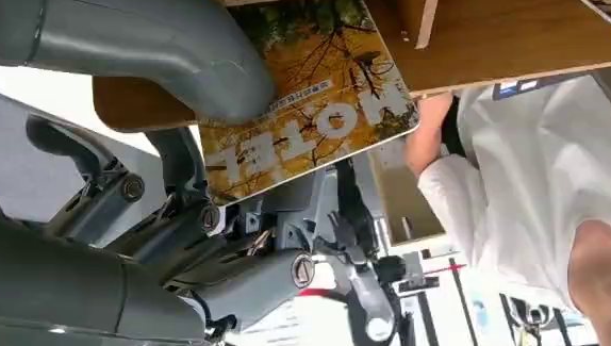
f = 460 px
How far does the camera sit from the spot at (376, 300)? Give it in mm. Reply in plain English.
Looking through the camera, the spot at (376, 300) is about 1769 mm away.

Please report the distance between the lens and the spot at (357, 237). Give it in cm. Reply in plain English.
Along the camera's viewing axis, the spot at (357, 237) is 192.9 cm out.

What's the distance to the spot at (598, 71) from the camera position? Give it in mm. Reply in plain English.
The depth of the spot at (598, 71) is 237 mm.

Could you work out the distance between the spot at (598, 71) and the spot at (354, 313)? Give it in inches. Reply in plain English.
The distance separating the spot at (598, 71) and the spot at (354, 313) is roughly 67.8 in.

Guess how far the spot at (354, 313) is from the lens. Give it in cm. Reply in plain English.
The depth of the spot at (354, 313) is 184.8 cm.

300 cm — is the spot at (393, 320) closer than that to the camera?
Yes

